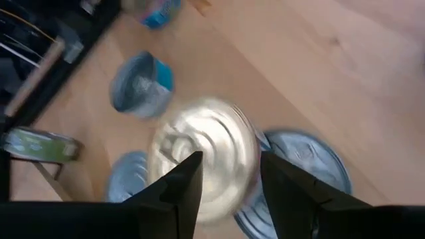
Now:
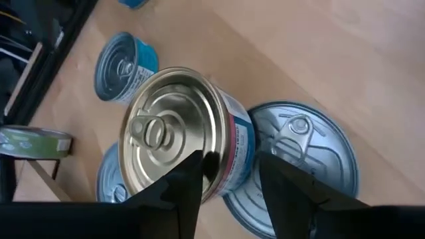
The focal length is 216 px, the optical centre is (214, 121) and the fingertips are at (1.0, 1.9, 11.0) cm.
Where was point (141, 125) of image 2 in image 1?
[170, 143]
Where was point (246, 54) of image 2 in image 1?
[259, 84]
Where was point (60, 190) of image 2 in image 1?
[64, 193]
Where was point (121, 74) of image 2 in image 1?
[137, 88]
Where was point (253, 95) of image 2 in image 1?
[265, 120]
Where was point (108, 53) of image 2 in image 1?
[127, 69]
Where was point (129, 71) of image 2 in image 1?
[145, 86]
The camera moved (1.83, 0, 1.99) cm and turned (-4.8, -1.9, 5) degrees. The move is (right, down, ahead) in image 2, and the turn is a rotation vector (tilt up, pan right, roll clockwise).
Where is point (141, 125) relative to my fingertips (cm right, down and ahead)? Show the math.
Match in image 1: (170, 143)
Lens distortion: small
Corrected for the turn = (170, 143) rotated by (4.8, 1.9, -5) degrees = (179, 128)
Parallax in x = 179 - 141 = 38 px
Pixels from centre = 179 - 214 = -35 px
Depth = (focal length · move right - pixels from centre · move ahead) / parallax = (216 · 1.83 - (-35) · 1.99) / 38 = (395.28 - (-69.65)) / 38 = 464.93 / 38 = 12.2 cm
Right of the camera = (x - centre x) · depth / focal length = (141 - 214) · 12.2 / 216 = -4.1 cm
Down from the camera = (y - centre y) · depth / focal length = (125 - 121) · 12.2 / 216 = 0.2 cm
Offset = (right, down, depth) - fingertips = (-4.1, 0.2, 12.2) - (1.0, 1.9, 11.0) = (-5.1, -1.7, 1.2) cm
Between the fingers? no
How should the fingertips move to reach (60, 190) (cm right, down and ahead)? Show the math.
Match in image 1: (64, 193)
Lens distortion: small
Corrected for the turn = (64, 193) rotated by (4.8, 1.9, -5) degrees = (84, 184)
Parallax in x = 84 - 60 = 24 px
Pixels from centre = 84 - 214 = -130 px
Depth = (focal length · move right - pixels from centre · move ahead) / parallax = (216 · 1.83 - (-130) · 1.99) / 24 = (395.28 - (-258.7)) / 24 = 653.98 / 24 = 27.2 cm
Right of the camera ≈ -19.6 cm
Down from the camera ≈ 8.8 cm
Offset = (right, down, depth) - fingertips = (-19.6, 8.8, 27.2) - (1.0, 1.9, 11.0) = (-20.6, 6.9, 16.2) cm
Between the fingers? no
